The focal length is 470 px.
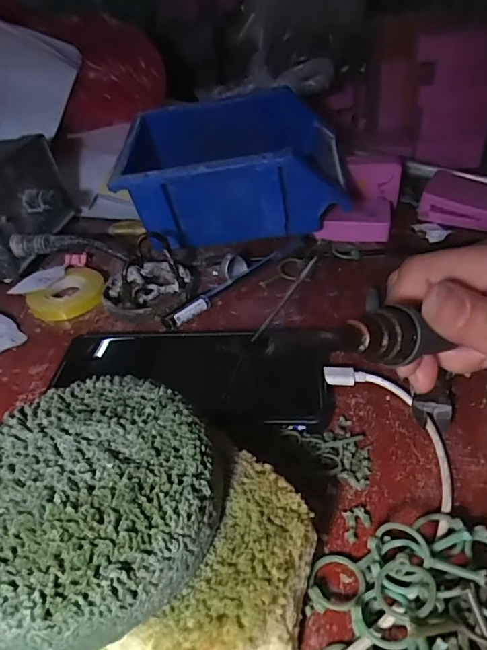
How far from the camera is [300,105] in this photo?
40.0cm

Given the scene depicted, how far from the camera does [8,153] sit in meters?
0.370

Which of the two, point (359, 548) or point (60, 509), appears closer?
point (60, 509)

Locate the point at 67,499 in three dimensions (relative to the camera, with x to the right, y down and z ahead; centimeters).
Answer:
(-6.0, 6.0, 15.9)

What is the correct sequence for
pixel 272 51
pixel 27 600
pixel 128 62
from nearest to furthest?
1. pixel 27 600
2. pixel 128 62
3. pixel 272 51

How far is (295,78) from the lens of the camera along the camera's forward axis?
477mm

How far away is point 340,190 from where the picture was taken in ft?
1.165

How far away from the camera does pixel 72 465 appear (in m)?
0.169

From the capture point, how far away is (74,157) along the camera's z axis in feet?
1.634

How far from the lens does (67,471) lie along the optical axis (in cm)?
16.7

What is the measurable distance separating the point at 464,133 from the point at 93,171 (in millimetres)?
398

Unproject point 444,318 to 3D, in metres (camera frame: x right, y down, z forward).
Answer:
(0.074, -0.002, 0.171)

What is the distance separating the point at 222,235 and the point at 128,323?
0.112m

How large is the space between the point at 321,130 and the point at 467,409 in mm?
273

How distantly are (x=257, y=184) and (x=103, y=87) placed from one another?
21.6cm

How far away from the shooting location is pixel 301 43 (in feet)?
1.618

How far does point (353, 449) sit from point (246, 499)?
0.262 feet

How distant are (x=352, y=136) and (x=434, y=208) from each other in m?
0.219

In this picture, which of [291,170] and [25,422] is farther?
[291,170]

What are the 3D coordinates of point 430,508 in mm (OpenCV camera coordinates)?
(86, 84, 214)

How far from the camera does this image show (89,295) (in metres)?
0.357

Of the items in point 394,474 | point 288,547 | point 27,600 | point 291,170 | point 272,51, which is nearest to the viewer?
point 27,600

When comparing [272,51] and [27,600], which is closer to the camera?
[27,600]
